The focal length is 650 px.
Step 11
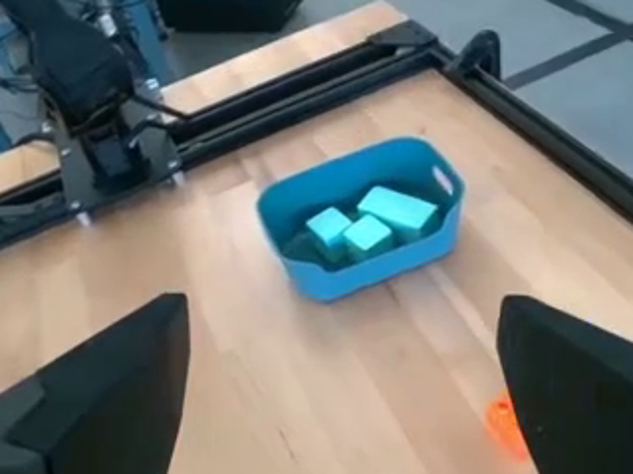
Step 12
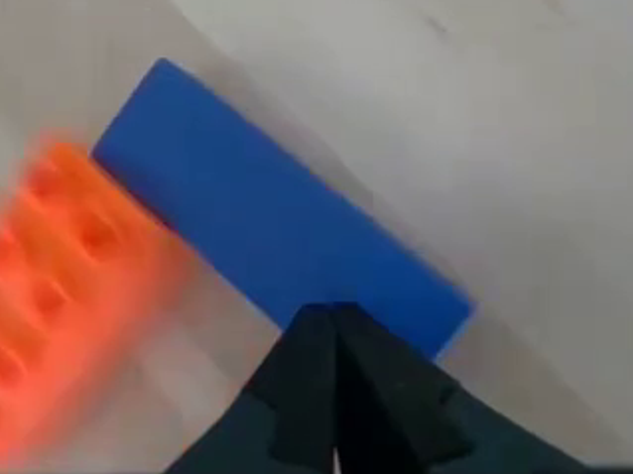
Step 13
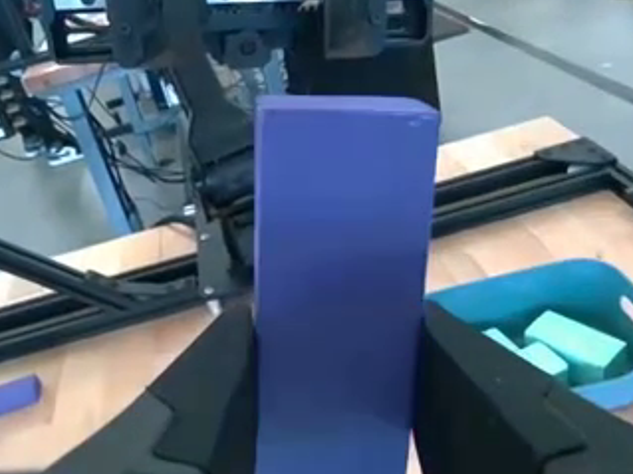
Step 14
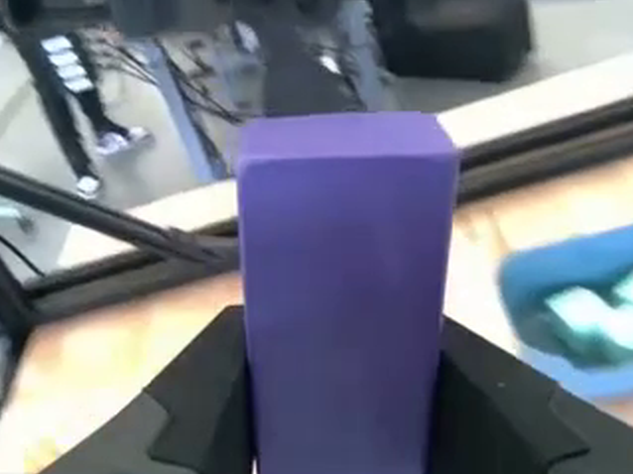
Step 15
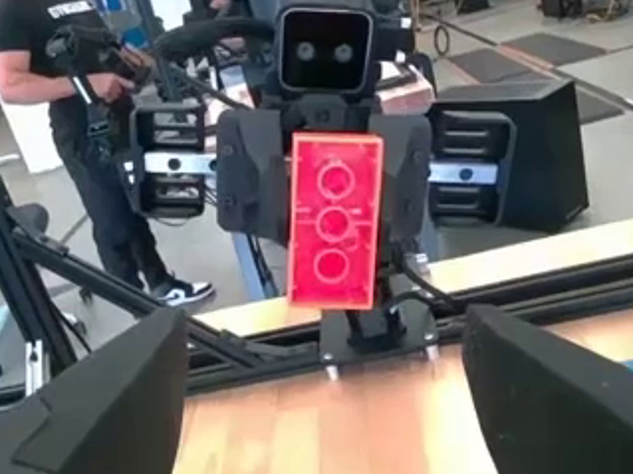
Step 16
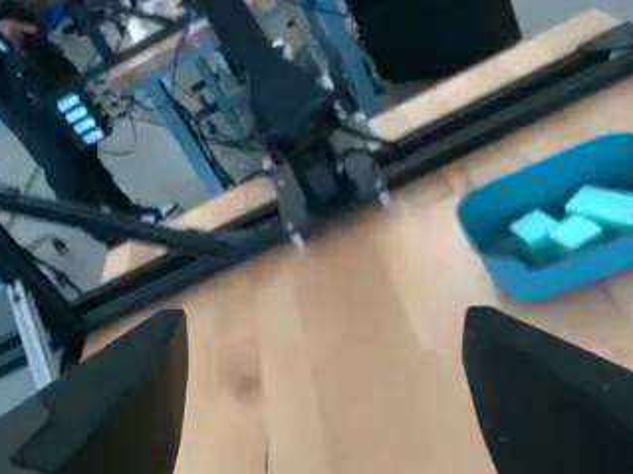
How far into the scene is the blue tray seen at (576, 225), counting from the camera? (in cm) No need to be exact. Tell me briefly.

Close to 51cm.

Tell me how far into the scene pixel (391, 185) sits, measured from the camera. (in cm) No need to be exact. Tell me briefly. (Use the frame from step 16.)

Looks like 71cm.

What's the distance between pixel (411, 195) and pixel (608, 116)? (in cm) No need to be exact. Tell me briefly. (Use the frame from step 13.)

I'd say 272cm.

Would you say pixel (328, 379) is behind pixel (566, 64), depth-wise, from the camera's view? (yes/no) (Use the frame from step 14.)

no

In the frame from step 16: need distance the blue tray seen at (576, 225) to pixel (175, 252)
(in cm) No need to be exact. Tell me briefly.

My estimate is 46cm.

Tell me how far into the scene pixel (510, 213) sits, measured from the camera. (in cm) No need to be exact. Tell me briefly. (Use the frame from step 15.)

Around 257cm.

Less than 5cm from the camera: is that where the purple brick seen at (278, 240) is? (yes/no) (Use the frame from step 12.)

no

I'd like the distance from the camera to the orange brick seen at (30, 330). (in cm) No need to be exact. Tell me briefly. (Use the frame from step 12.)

11cm or so.

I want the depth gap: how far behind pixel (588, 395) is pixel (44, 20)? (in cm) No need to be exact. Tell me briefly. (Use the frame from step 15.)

179cm farther.

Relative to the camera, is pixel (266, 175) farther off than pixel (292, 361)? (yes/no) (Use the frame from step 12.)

yes

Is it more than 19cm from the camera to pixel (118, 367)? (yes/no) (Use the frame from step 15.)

no

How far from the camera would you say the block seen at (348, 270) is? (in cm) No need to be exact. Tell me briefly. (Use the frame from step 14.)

I'd estimate 8cm.

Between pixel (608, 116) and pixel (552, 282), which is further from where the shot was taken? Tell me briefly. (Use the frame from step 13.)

It would be pixel (608, 116).

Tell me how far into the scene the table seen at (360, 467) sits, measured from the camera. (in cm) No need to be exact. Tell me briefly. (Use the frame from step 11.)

42cm.

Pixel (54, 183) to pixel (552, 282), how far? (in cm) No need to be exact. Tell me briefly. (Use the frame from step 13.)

My estimate is 272cm.

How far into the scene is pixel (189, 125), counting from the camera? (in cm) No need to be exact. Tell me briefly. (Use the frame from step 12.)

I'd estimate 11cm.

